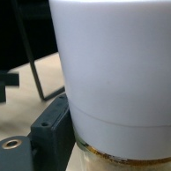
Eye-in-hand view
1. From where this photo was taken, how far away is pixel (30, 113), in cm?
32.1 centimetres.
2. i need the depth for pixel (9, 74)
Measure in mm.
292 millimetres.
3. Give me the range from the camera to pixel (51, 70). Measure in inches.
18.5 inches.
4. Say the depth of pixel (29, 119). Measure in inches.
12.0 inches.
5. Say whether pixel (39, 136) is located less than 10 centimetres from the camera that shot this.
Yes.
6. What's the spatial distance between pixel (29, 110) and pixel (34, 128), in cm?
26.6 centimetres.
